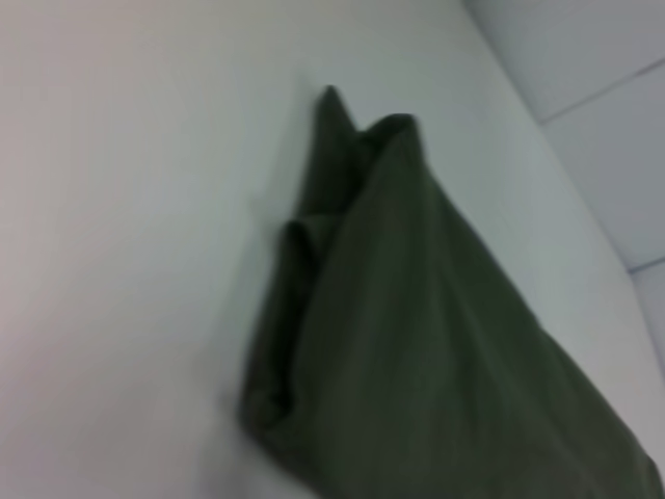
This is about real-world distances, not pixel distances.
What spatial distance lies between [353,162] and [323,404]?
0.155 m

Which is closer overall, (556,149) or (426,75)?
(426,75)

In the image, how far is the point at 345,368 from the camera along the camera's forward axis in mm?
249

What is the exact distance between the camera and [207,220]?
0.233 metres

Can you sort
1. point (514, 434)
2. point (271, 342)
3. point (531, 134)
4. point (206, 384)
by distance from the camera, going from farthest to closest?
point (531, 134)
point (514, 434)
point (271, 342)
point (206, 384)

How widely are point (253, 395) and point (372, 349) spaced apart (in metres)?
0.080

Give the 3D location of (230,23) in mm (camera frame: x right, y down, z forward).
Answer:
(-46, -112, 311)

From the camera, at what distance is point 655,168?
1.043 m

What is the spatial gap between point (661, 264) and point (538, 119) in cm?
41.8

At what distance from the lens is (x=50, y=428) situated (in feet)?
0.498

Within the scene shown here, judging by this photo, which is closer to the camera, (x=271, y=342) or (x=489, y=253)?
(x=271, y=342)

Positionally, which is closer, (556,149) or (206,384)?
(206,384)

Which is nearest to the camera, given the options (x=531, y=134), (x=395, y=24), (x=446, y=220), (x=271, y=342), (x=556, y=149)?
(x=271, y=342)

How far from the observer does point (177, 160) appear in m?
0.233

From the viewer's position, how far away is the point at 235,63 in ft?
0.979

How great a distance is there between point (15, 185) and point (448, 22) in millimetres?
665

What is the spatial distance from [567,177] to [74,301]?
0.990 meters

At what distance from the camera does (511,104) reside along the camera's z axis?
877 millimetres

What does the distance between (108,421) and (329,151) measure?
204 millimetres

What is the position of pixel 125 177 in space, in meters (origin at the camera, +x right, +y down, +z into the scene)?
(-0.065, -0.025, 0.207)

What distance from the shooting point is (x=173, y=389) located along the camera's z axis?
0.615ft

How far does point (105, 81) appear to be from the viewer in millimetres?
218

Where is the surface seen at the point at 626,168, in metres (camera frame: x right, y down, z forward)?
(0.492, -0.139, 1.048)
